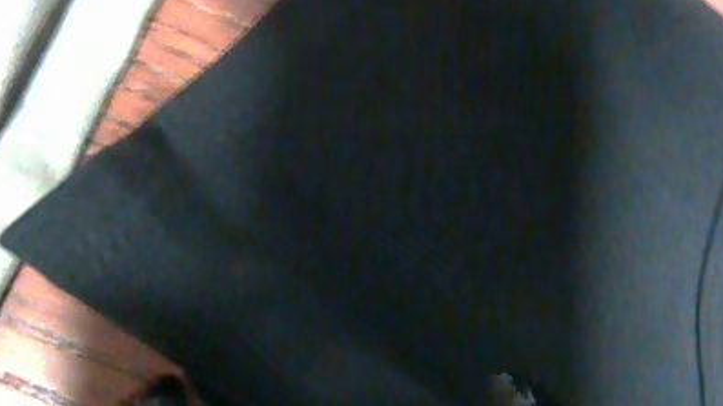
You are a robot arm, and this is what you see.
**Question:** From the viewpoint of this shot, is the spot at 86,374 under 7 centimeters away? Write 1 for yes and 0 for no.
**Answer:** 0

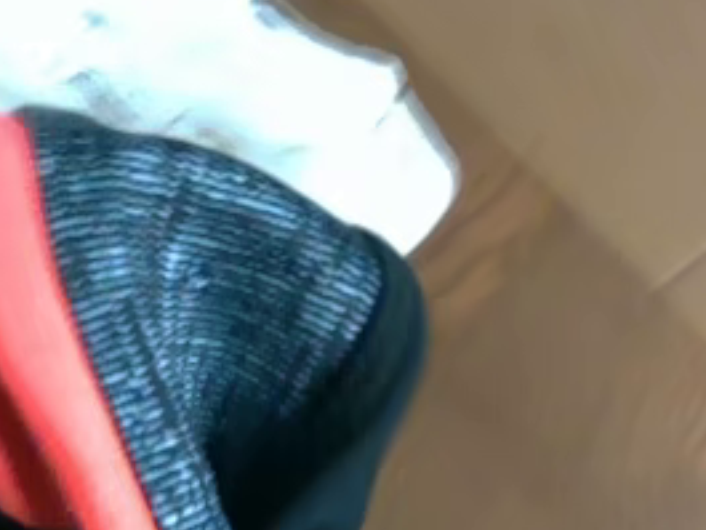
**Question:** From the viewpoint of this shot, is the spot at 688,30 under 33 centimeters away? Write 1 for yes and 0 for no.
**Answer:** 0

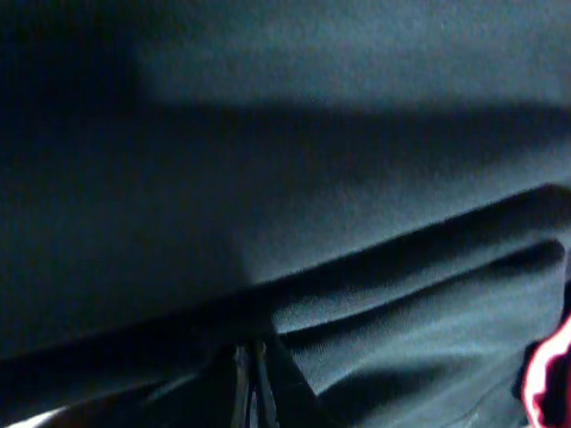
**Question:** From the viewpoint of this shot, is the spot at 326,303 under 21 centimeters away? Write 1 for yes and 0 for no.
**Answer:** 1

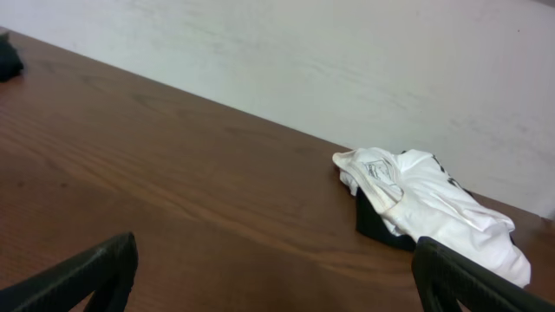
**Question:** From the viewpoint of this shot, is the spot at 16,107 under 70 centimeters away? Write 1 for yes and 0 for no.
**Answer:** 1

